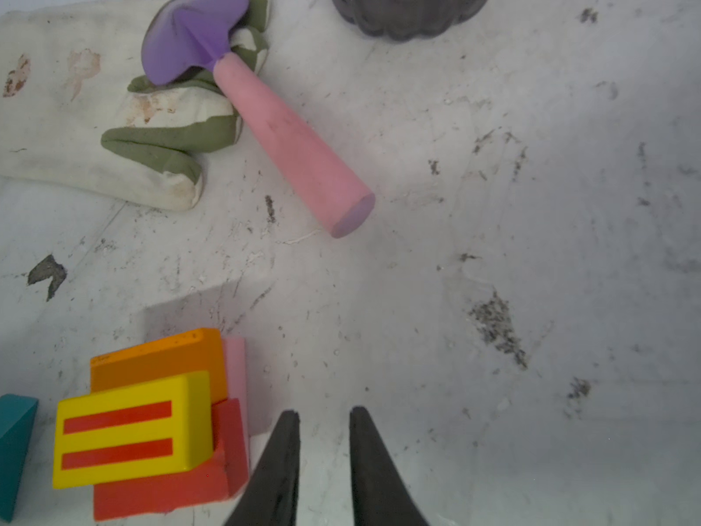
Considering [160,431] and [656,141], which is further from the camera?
[656,141]

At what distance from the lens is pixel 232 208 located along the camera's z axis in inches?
6.18

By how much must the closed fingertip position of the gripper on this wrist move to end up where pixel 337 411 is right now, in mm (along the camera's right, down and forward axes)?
(4, 13, 36)

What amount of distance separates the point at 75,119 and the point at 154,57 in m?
0.078

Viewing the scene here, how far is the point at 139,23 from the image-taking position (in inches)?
7.33

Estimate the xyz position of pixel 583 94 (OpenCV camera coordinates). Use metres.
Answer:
(0.102, -0.070, 0.140)

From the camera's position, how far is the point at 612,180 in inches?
5.20

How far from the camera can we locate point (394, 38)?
6.10 inches

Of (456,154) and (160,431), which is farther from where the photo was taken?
(456,154)

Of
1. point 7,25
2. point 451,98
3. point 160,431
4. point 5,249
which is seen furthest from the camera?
point 7,25

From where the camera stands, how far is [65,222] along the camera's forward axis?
0.175 metres

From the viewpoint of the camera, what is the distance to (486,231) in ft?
0.444

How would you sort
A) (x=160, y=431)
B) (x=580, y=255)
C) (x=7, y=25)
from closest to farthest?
(x=160, y=431), (x=580, y=255), (x=7, y=25)

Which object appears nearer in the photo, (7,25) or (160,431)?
(160,431)

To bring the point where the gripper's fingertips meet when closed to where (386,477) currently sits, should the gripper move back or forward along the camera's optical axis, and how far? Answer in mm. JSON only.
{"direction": "back", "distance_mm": 27}

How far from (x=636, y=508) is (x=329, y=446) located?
4.19 inches

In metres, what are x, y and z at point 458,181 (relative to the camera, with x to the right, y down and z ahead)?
(0.049, -0.035, 0.141)

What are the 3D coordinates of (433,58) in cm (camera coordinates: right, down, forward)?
(4.2, -9.8, 15.4)

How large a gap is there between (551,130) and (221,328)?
17.7 cm

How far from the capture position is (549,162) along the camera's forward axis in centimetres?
13.7

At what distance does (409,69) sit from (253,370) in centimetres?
16.3

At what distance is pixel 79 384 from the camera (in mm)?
153

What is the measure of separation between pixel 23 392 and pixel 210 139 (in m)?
0.179

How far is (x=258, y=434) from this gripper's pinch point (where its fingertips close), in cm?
5.7

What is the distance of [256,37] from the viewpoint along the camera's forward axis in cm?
16.1

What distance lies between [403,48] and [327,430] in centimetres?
18.1

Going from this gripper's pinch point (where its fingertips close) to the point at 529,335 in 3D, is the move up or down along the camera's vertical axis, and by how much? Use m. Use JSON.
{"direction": "up", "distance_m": 0.021}
